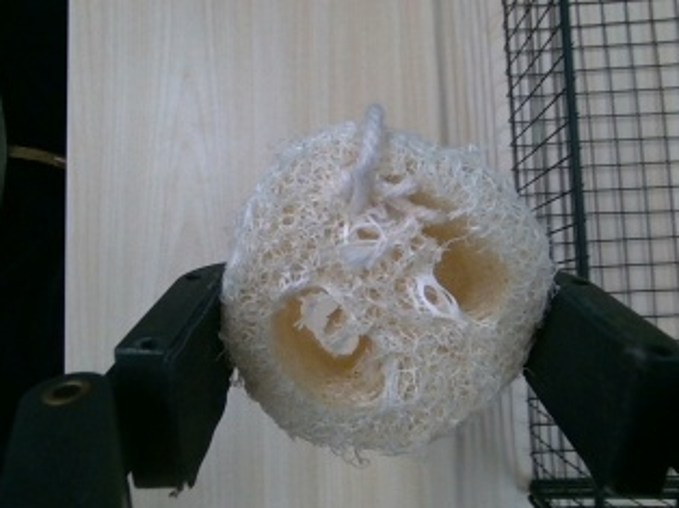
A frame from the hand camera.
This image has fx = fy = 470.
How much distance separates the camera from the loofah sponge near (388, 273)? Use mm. 78 mm
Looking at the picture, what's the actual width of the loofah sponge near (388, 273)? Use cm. 5.6 cm
